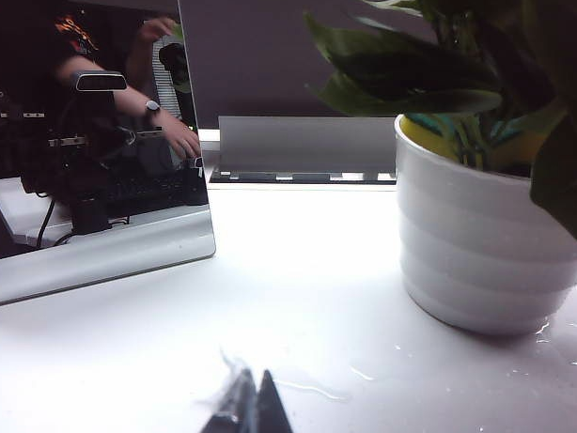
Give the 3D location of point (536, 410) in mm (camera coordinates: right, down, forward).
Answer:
(143, 113, 245)

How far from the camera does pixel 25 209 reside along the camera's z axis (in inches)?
11.61

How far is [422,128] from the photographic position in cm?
26.3

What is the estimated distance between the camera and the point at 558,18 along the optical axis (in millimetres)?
133

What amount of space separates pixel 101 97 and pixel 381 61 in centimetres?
19.9

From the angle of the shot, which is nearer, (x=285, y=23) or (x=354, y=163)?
(x=285, y=23)

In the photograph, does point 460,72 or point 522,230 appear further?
point 522,230

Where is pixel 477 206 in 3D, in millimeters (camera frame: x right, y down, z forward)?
(105, -6, 236)

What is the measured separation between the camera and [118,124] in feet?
0.980

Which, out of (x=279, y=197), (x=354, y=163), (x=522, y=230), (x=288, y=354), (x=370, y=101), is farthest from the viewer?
(x=354, y=163)

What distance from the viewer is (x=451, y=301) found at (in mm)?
289

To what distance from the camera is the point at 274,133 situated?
536 mm

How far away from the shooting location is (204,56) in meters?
0.501

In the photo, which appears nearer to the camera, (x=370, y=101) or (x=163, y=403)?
(x=370, y=101)

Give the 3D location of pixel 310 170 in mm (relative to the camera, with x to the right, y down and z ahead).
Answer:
(29, -60, 555)

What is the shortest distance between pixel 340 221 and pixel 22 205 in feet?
0.883

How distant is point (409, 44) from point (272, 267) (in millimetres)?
229

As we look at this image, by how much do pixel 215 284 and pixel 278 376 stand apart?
103mm

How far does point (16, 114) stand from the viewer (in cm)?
26.9

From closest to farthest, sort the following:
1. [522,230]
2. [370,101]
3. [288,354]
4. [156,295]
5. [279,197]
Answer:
1. [370,101]
2. [522,230]
3. [288,354]
4. [156,295]
5. [279,197]

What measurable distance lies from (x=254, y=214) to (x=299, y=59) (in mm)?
198

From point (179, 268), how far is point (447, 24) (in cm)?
26.8

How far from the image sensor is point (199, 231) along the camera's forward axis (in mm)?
359
